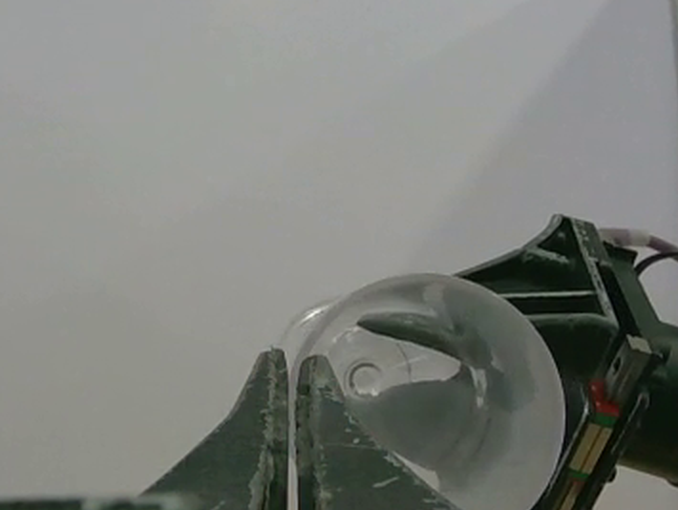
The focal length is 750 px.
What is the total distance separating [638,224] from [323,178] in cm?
42.6

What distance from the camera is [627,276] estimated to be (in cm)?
29.4

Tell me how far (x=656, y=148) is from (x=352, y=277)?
461 millimetres

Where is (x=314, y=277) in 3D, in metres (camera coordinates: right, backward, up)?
(-0.024, -0.714, -0.022)

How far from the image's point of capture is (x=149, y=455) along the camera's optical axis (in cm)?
63.1

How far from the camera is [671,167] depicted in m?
0.958

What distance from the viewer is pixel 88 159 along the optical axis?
0.622 meters

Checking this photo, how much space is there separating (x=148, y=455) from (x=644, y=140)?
693mm

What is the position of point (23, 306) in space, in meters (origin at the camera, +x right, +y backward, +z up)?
(-0.256, -0.589, -0.042)

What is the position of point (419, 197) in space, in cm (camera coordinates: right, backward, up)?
(8.1, -77.6, 5.8)

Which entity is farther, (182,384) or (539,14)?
(539,14)

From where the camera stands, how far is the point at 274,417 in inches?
4.27

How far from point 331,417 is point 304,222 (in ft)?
1.994

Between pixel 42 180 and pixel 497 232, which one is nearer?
pixel 42 180

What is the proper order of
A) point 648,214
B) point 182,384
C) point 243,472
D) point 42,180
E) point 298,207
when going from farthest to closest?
point 648,214 → point 298,207 → point 182,384 → point 42,180 → point 243,472

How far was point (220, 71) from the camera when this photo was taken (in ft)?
2.238

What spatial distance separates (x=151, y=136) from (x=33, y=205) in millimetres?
118

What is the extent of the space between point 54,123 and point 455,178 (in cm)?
40.7

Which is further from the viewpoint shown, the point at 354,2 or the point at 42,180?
the point at 354,2

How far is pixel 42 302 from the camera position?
59.7cm

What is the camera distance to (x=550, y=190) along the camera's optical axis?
0.861 metres

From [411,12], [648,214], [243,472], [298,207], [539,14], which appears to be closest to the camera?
[243,472]

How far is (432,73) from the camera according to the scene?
794 millimetres
